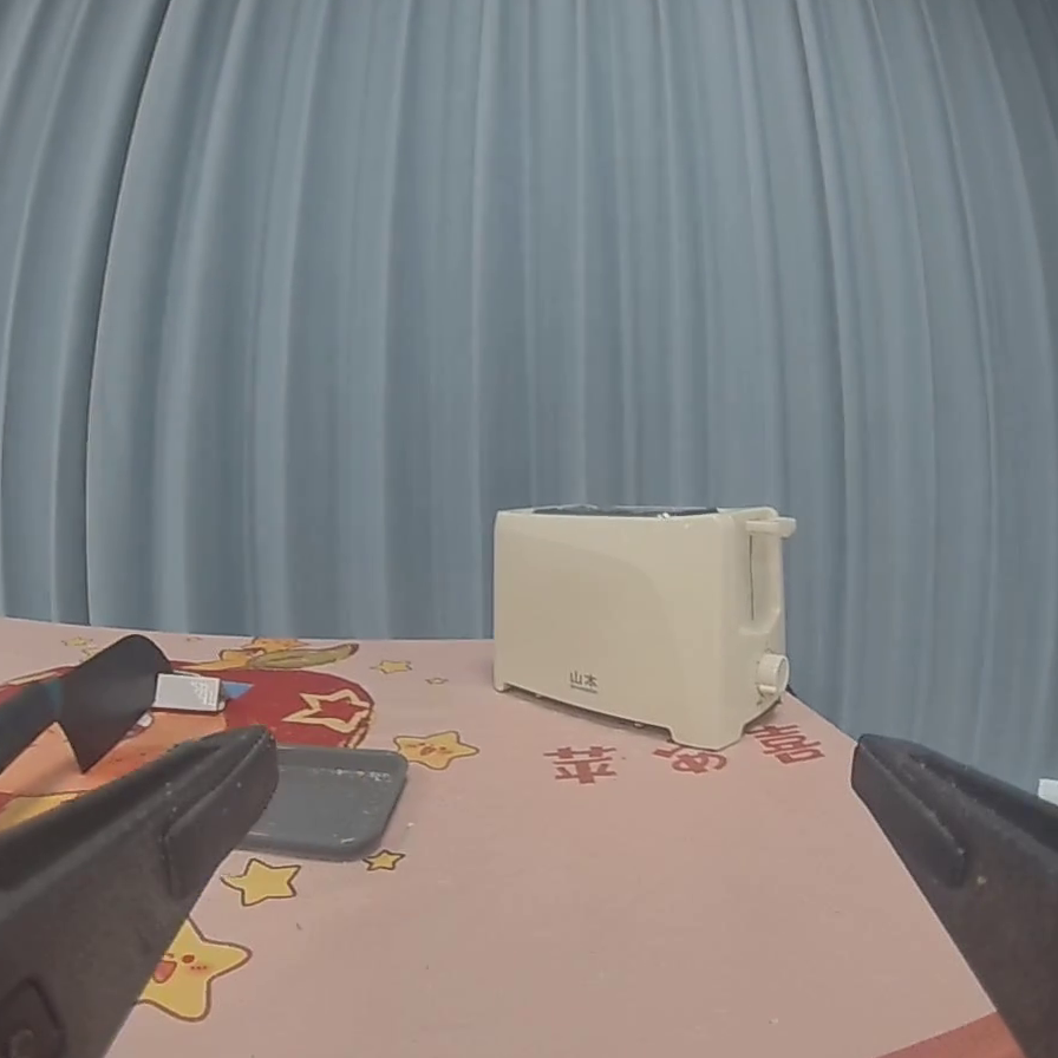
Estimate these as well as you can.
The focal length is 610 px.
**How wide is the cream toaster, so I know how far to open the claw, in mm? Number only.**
157

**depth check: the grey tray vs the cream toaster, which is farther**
cream toaster

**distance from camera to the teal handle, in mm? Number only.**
269

